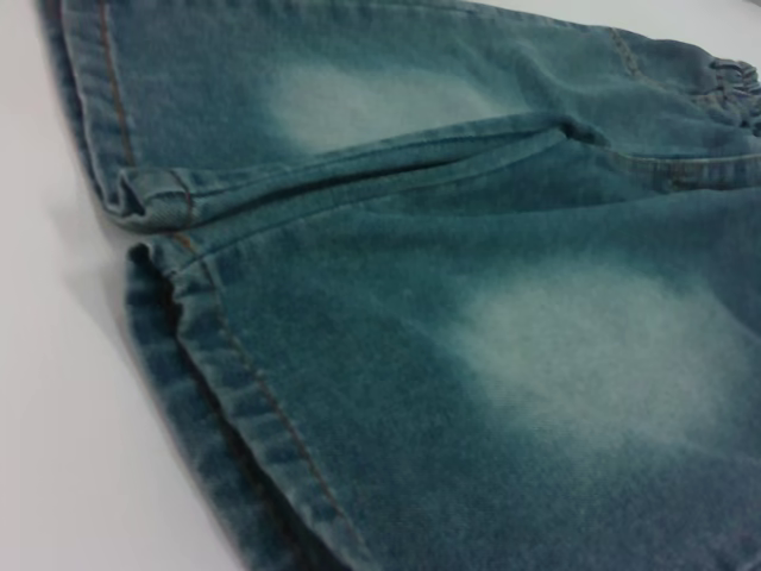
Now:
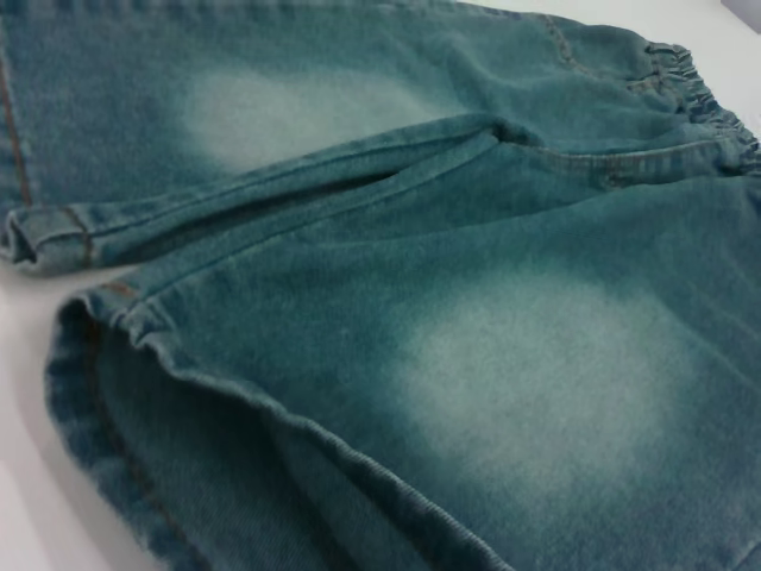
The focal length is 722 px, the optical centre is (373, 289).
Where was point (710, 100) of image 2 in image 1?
out of view
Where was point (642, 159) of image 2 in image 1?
[706, 166]
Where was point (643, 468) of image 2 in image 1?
[695, 448]
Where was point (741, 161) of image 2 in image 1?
out of view
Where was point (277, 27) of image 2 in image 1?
[356, 29]
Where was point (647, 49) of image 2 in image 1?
[712, 64]
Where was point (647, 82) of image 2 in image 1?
[711, 96]
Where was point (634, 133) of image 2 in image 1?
[698, 142]
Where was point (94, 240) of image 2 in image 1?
[195, 200]
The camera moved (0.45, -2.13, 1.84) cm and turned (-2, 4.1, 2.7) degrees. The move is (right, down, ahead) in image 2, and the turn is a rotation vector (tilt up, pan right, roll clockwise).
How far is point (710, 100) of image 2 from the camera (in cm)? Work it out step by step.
In image 1: out of view, so can't triangulate
Depth by eye ≈ 52.1 cm
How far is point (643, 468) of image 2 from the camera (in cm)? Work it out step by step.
In image 1: (695, 448)
Lens distortion: small
With the camera's turn undone = (695, 448) rotated by (2, -4.1, -2.7) degrees = (639, 404)
Shift in y = 404 - 468 = -64 px
Pixels from centre = 404 - 289 = 115 px
Depth = (focal length * move down - pixels from centre * move ahead) / shift = (722 * (-2.13) - 115 * 1.84) / (-64) = (-1537.86 - 211.6) / (-64) = -1749.46 / (-64) = 27.3 cm
